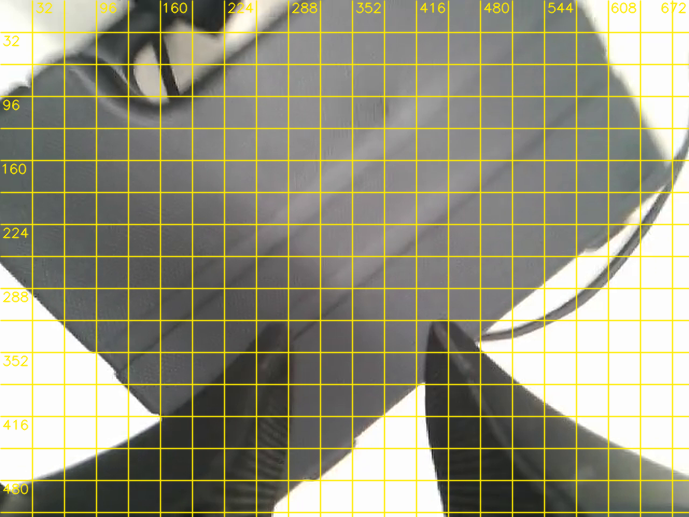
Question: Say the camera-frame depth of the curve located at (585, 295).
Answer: From the lens, the curve located at (585, 295) is about 0.320 meters away.

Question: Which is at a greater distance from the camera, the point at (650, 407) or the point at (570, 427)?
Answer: Between the point at (570, 427) and the point at (650, 407), the one that lies farther from the camera is the point at (650, 407).

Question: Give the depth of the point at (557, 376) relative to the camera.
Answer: The distance from the camera to the point at (557, 376) is 0.317 meters.

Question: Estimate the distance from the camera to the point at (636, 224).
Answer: From the viewpoint of this photo, the point at (636, 224) is 0.324 meters away.

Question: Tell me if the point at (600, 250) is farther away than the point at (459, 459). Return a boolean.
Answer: True

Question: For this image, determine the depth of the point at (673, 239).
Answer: The point at (673, 239) has a depth from the camera of 0.322 meters.

